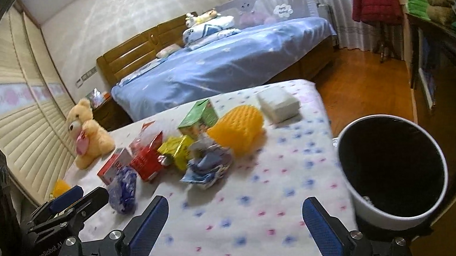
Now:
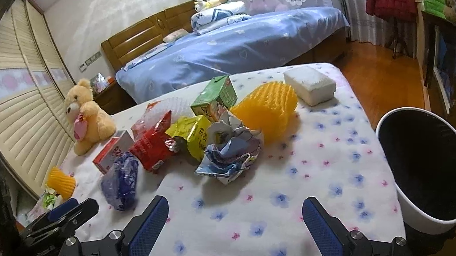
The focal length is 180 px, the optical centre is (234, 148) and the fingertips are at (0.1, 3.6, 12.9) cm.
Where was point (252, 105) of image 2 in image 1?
[222, 127]
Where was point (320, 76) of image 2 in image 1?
[286, 96]
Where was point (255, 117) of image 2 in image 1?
[224, 136]
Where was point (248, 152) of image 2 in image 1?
[221, 164]
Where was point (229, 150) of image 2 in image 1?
[205, 163]
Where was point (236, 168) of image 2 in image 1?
[212, 176]
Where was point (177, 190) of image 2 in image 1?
[168, 195]
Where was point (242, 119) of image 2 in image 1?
[214, 138]
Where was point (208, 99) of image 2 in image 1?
[191, 120]
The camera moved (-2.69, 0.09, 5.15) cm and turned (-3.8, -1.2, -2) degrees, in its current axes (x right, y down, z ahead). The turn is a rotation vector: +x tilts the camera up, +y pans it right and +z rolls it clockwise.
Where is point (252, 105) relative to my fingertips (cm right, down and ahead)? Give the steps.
In image 1: (222, 127)
Lens distortion: small
Corrected for the turn = (222, 127) rotated by (3.8, 1.2, 2) degrees = (227, 114)
Disparity in x = 227 - 252 = -25 px
Pixels from centre = 227 - 234 = -7 px
Depth = (focal length * move right - pixels from centre * move ahead) / disparity = (180 * (-2.69) - (-7) * 5.15) / (-25) = (-484.2 - (-36.05)) / (-25) = -448.15 / (-25) = 17.9 cm
Right of the camera = (x - centre x) * depth / focal length = (252 - 234) * 17.9 / 180 = 1.8 cm
Down from the camera = (y - centre y) * depth / focal length = (105 - 148) * 17.9 / 180 = -4.3 cm
Offset = (right, down, depth) - fingertips = (1.8, -4.3, 17.9) - (0.1, 3.6, 12.9) = (1.7, -7.9, 5.0) cm
Between the fingers? no
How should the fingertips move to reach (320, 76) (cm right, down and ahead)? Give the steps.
In image 1: (286, 96)
Lens distortion: too large to triangulate
Depth by eye ≈ 22.0 cm
Right of the camera ≈ 12.3 cm
Down from the camera ≈ -10.2 cm
Offset = (right, down, depth) - fingertips = (12.3, -10.2, 22.0) - (0.1, 3.6, 12.9) = (12.2, -13.8, 9.1) cm
Between the fingers? no
